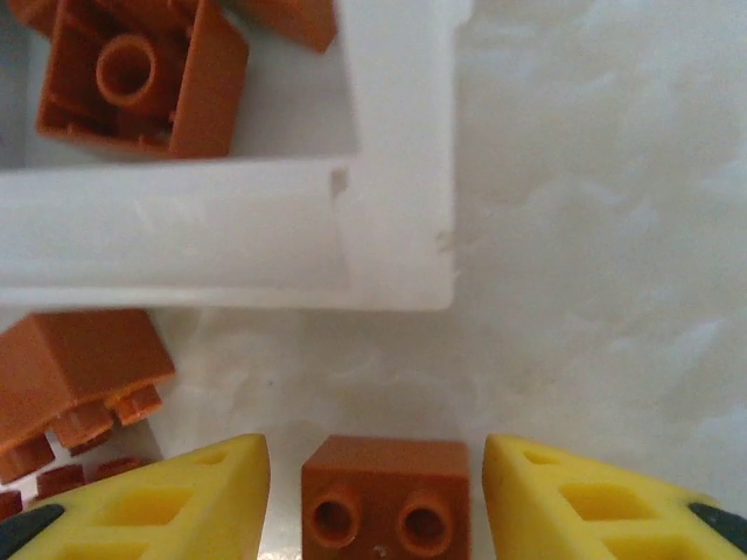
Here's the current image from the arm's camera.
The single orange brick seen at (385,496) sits 0.6 inches from the gripper's fingertips.
